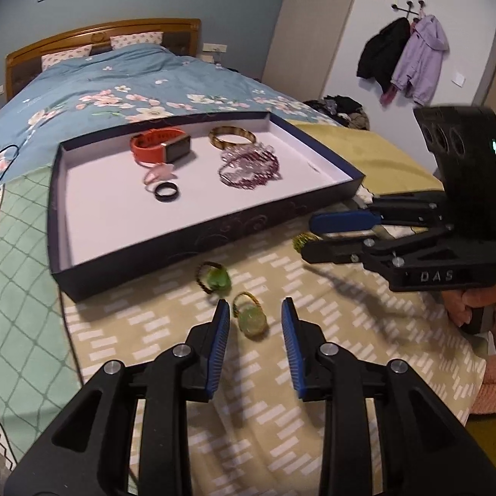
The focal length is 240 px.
**Question:** What's the grasp width for the green pendant located at [251, 317] in millimetres? No need to be exact. Say it as you would aloud.
**Answer:** sixteen millimetres

**Question:** Can you see whether the green pendant located at [251, 317] or the orange watch is farther from the camera?
**Answer:** the orange watch

**Question:** What's the 3D distance the yellow patterned cloth located at [255, 440] to the orange watch located at [164, 145] in millimetres? No need to be exact. Say it as you would aloud.
**Answer:** two hundred thirty-eight millimetres

**Question:** Need depth of the yellow patterned cloth from the camera. Answer in millimetres. No need to be exact. Say it as you would aloud.
**Answer:** eighty-nine millimetres

